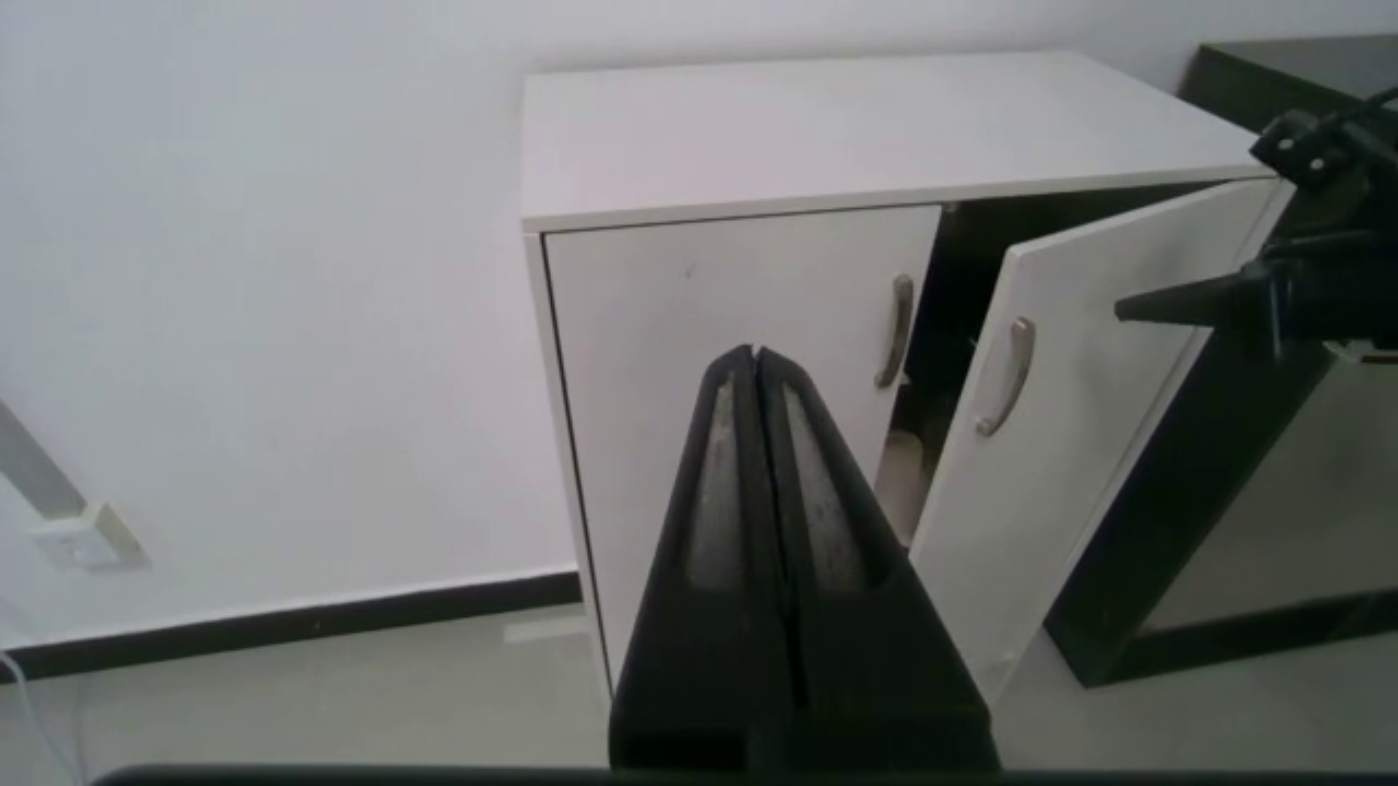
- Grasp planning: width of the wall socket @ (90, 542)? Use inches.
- 3.9 in
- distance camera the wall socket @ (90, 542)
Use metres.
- 0.897 m
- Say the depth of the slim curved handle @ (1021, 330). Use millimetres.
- 481 mm
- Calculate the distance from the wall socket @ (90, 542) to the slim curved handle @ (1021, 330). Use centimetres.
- 109.1 cm
